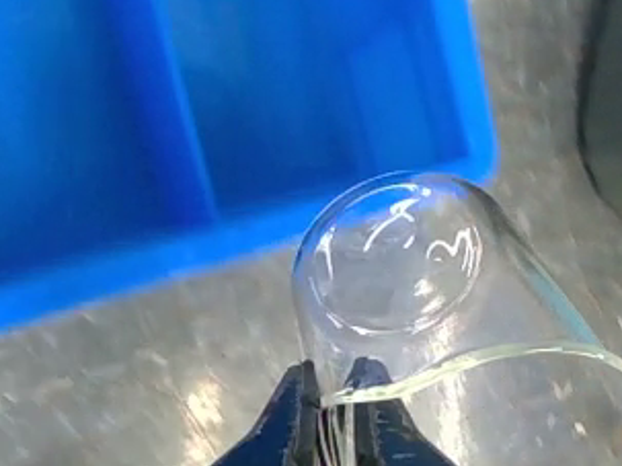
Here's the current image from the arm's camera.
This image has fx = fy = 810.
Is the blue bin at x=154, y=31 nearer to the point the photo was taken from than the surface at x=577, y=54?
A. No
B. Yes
B

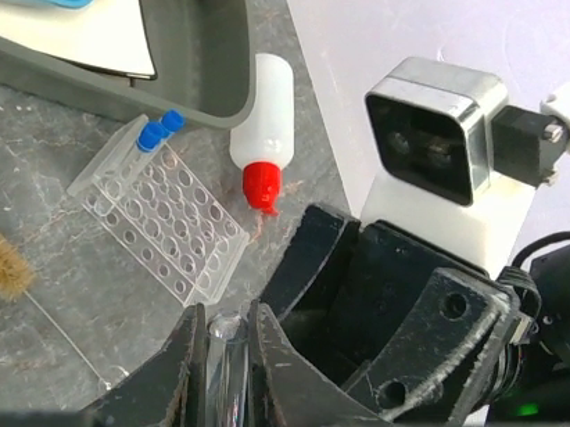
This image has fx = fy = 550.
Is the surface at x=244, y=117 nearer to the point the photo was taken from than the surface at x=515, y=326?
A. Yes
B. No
B

